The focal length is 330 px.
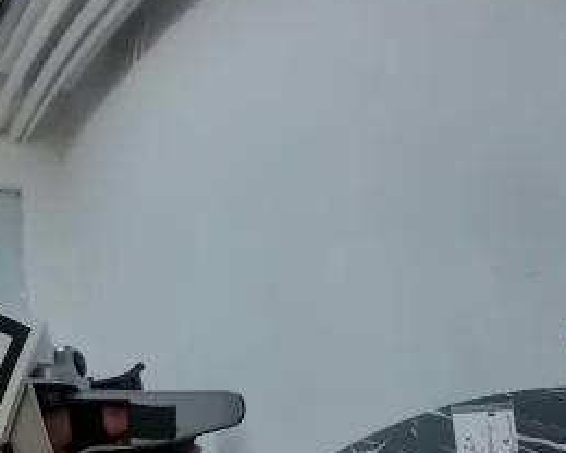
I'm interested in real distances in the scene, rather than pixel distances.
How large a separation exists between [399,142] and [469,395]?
0.720 m

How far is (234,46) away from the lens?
1.462 metres

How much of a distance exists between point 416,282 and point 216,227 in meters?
0.817

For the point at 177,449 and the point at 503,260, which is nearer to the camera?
the point at 177,449

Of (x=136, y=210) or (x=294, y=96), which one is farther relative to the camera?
(x=136, y=210)

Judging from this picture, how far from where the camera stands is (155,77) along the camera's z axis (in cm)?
188.3

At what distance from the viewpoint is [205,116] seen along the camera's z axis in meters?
1.498

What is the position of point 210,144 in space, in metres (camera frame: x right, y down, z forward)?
(-0.299, -0.329, 1.444)

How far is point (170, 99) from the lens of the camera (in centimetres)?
172.0

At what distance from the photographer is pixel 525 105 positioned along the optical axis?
685 millimetres

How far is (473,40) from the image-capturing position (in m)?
0.803

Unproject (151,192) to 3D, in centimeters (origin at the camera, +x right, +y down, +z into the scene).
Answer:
(-63.6, -17.3, 171.3)

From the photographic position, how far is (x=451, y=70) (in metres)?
0.830

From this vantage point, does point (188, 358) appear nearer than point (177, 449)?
No

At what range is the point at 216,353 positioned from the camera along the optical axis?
4.238 feet

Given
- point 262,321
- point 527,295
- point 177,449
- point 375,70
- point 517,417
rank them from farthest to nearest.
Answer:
1. point 262,321
2. point 375,70
3. point 527,295
4. point 517,417
5. point 177,449

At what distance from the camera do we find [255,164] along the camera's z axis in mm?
1249

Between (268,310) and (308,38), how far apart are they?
0.961 metres

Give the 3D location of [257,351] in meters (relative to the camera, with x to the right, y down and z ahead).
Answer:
(-0.105, 0.427, 1.142)

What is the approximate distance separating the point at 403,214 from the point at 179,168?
1.073 m

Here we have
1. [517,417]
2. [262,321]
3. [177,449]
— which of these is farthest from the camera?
[262,321]

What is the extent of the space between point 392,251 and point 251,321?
0.582 meters

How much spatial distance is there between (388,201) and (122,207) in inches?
60.64
